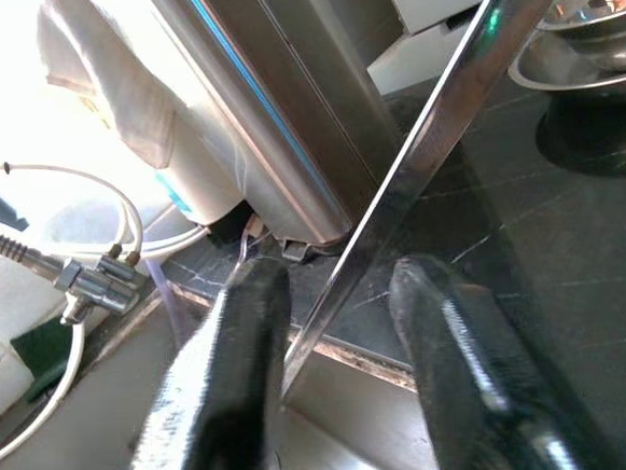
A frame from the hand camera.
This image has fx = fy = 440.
Prompt: Is the spot at pixel 615,247 farther from the camera than the spot at pixel 185,307, or is it the other way around?
(A) the spot at pixel 185,307 (B) the spot at pixel 615,247
Response: (A)

Prompt: Give the range difference of the spot at pixel 313,194 relative to the spot at pixel 598,213.
(A) 18.0 cm (B) 8.8 cm (C) 4.3 cm
Response: (B)

Prompt: Distance, the spot at pixel 185,307 to the spot at pixel 314,361?
(A) 36.4 cm (B) 21.5 cm
Response: (B)

